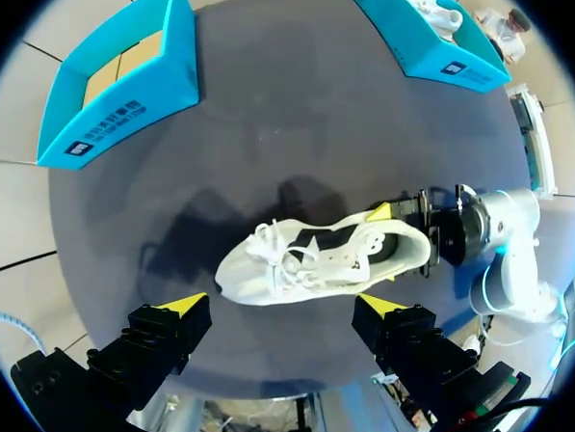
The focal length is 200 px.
How far into the scene is the spot at pixel [352, 199], counting from the camera in centimeters? Answer: 31.1
the depth at the spot at pixel [186, 282] in centimeters? Answer: 31.2
Estimate the distance from the camera to the spot at pixel [193, 233]. (in centimeters) Answer: 30.6
please estimate depth for the spot at pixel [239, 179]
(in centimeters) Answer: 30.3
how far the spot at pixel [248, 207] from the spot at pixel [381, 199]
(in centimeters) Answer: 21.6
